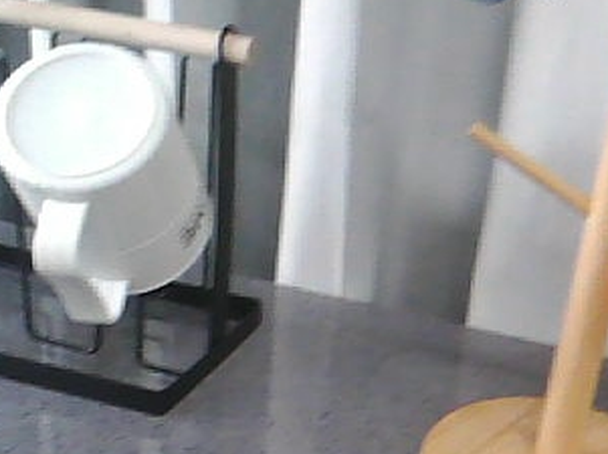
Prompt: For the cup at <89, 150>, is its width over 10cm? Answer yes or no.
Response: no

Prompt: Quick question, how long is the cup at <89, 150> in centimetres?
Response: 11.7cm

Prompt: How much distance separates the camera from the cup at <89, 150> in centimetres?
Response: 43.2cm

